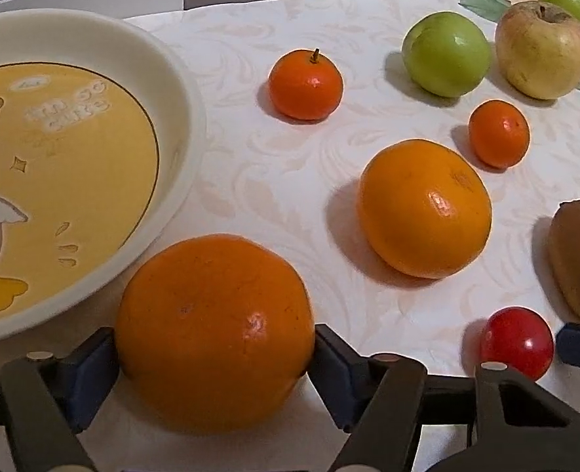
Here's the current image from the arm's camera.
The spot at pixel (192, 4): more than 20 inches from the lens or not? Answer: Yes
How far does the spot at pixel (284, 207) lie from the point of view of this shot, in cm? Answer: Approx. 21.5 centimeters
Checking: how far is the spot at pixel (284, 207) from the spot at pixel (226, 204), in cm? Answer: Approx. 2.6 centimeters
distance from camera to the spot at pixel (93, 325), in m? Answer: Approx. 0.166 meters
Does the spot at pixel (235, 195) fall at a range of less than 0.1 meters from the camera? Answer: No
